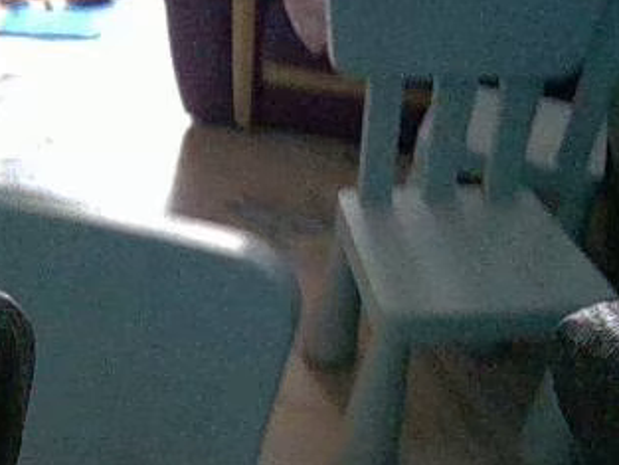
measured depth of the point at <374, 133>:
114.2 cm
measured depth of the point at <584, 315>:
10.3 cm
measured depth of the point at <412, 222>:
113.8 cm
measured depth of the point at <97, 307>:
40.2 cm
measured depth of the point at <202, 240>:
38.5 cm
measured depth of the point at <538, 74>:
114.1 cm
